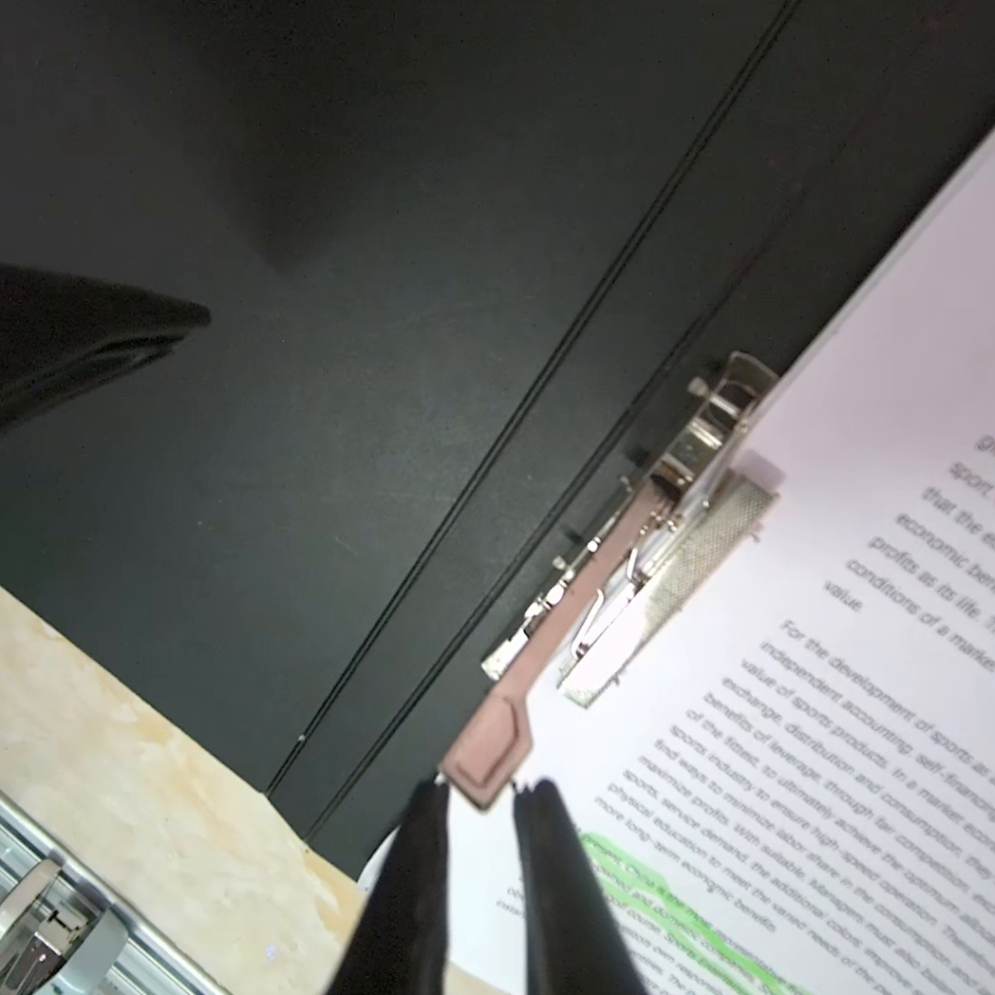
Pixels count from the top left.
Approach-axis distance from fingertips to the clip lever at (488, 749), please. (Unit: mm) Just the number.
7
